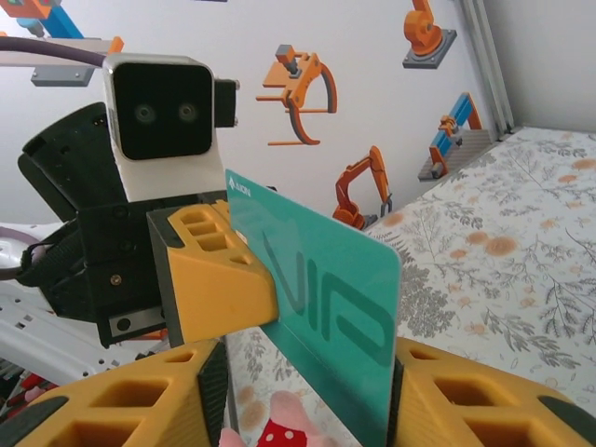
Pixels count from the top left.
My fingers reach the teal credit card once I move 1 cm right, 3 cm up and 0 cm back.
